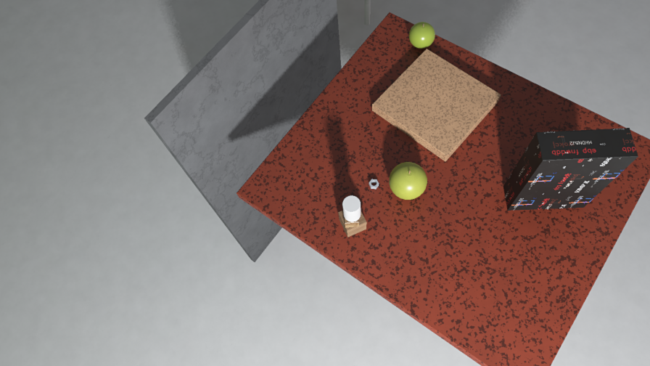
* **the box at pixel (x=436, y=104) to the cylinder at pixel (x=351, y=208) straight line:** 37.1 cm
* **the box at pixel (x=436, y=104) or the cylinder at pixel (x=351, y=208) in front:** the cylinder
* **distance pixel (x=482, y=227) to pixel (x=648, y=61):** 182.9 cm
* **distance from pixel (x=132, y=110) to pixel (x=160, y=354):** 115.9 cm
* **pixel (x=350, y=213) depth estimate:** 97.6 cm
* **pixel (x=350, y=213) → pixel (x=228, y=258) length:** 121.0 cm
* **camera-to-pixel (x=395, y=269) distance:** 104.3 cm
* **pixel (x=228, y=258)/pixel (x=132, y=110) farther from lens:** pixel (x=132, y=110)
